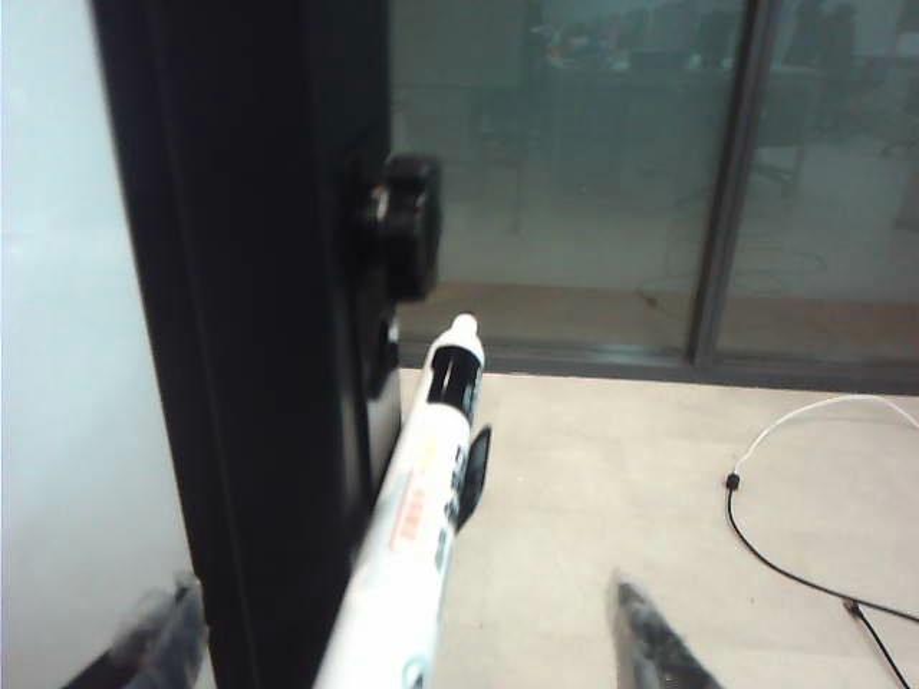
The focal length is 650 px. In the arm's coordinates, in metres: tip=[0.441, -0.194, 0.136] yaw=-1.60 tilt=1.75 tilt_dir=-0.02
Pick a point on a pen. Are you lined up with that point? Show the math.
Pen: pixel (418, 533)
Where the gripper would land if lowered vertically: (406, 631)
Error right in the image ≈ 0.000 m
Error up in the image ≈ 0.018 m
Image right, in the arm's axes = (cos(yaw), sin(yaw)) = (cos(-1.60), sin(-1.60)) = (-0.029, -1.000)
Image up, in the arm's axes = (-sin(yaw), cos(yaw)) = (1.000, -0.029)
Move = error right × image right + error up × image up = 0.000 × (-0.029, -1.000) + 0.018 × (1.000, -0.029) = (0.018, -0.001) m
Goal = tip + move = (0.441, -0.194) + (0.018, -0.001) = (0.459, -0.195) m
Distance to move = √(0.018² + (-0.001)²) = 0.018 m
Lined up (within 0.02 m)? 0.018 < 0.02, so yes
